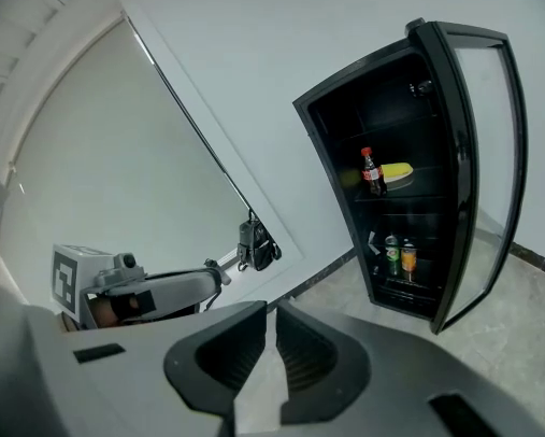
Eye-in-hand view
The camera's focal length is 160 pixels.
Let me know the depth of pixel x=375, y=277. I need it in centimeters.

The camera is 69.6 centimeters from pixel x=375, y=277.

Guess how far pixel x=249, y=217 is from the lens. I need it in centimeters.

The camera is 113.7 centimeters from pixel x=249, y=217.

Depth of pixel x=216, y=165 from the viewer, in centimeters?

103.8 centimeters from the camera.

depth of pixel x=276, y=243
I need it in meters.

Pixel x=276, y=243 sits about 0.990 meters away.

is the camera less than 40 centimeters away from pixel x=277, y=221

no

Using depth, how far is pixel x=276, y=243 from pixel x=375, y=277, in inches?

They're about 22.9 inches apart.

